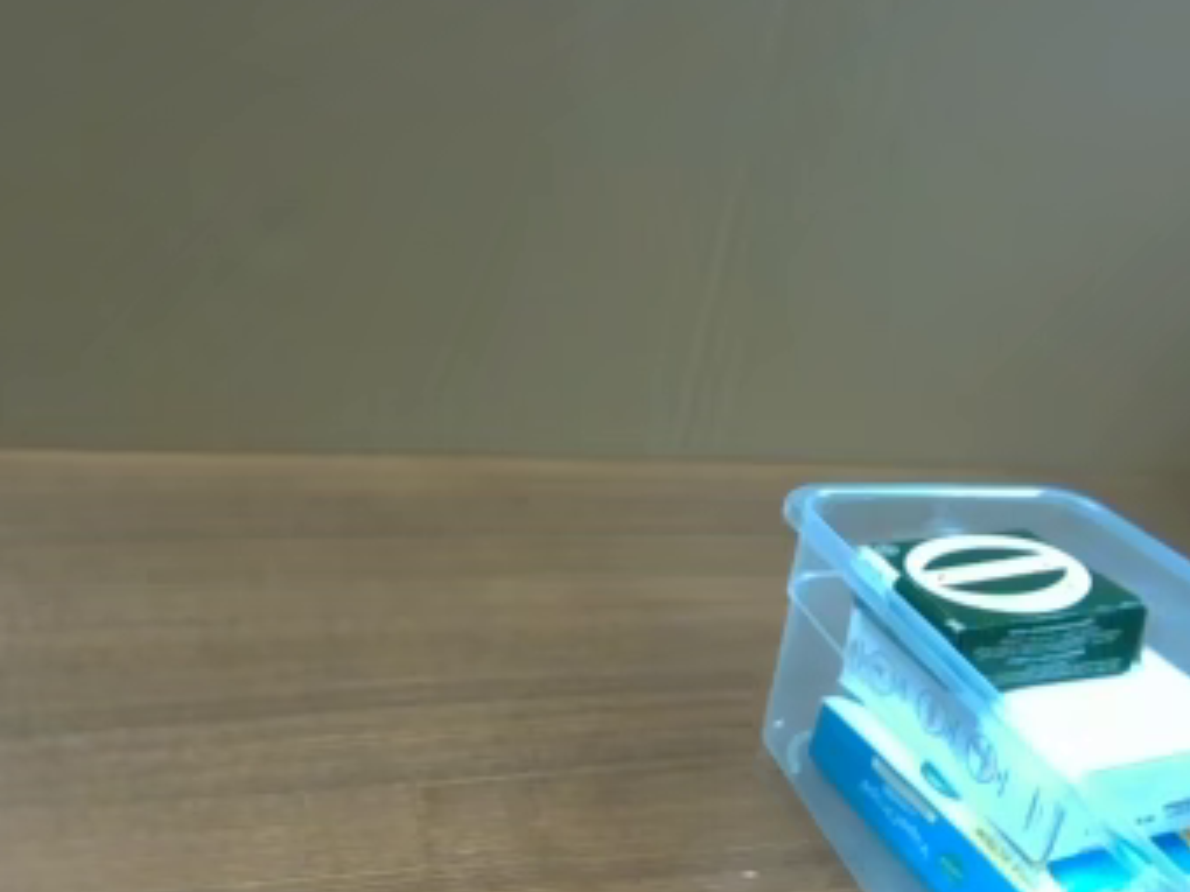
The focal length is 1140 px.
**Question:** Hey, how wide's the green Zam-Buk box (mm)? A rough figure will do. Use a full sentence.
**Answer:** The breadth of the green Zam-Buk box is about 69 millimetres.

